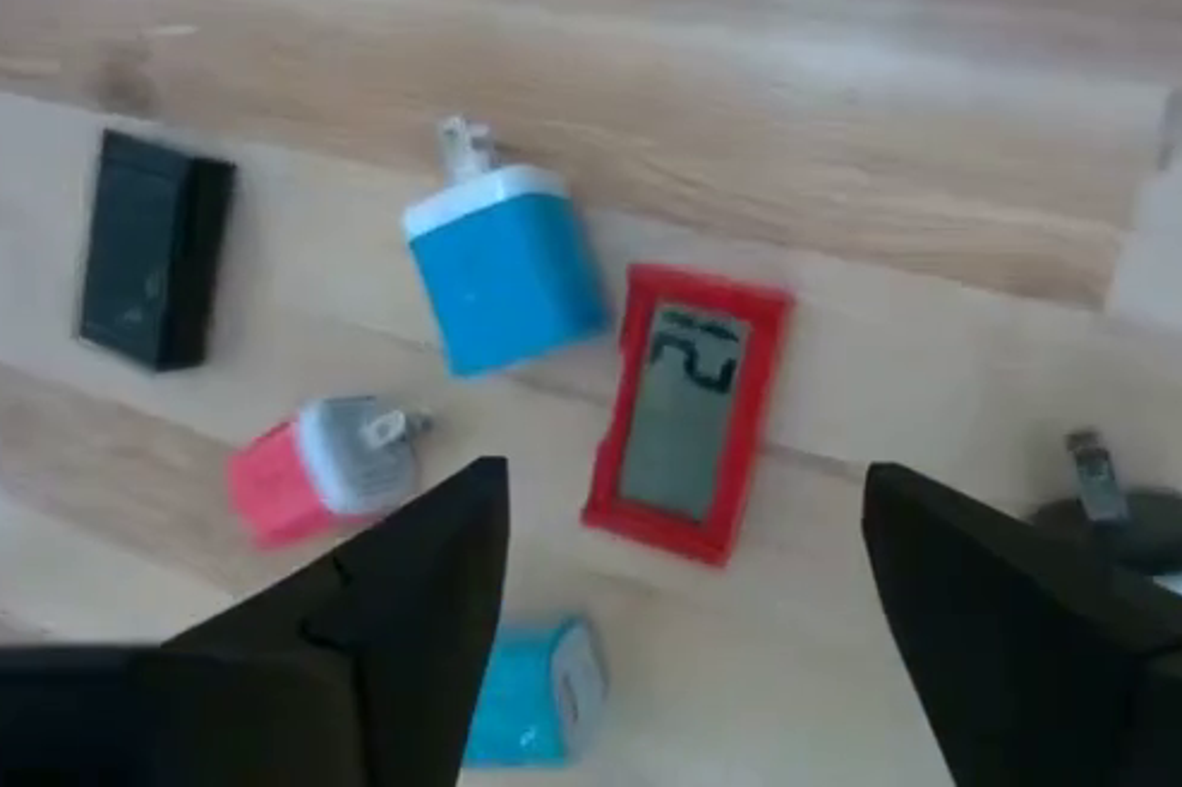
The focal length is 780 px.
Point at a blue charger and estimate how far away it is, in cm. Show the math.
Location: (497, 279)
Opposite edges: (459, 115), (536, 357)
Size in the image = sqrt((536 - 459)^2 + (357 - 115)^2) = 254 px
Real size: about 5.7 cm
Depth = focal length * real size / size in the image = 780 * 5.7 / 254 = 17.5 cm
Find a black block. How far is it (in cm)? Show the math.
Location: (154, 248)
Opposite edges: (137, 363), (170, 145)
Size in the image = sqrt((170 - 137)^2 + (363 - 145)^2) = 220 px
Real size: about 6.2 cm
Depth = focal length * real size / size in the image = 780 * 6.2 / 220 = 22.0 cm
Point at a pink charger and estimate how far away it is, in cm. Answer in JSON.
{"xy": [317, 464], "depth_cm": 18.5}
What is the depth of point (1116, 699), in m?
0.060
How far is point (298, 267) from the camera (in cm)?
21.8
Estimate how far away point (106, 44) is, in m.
0.231
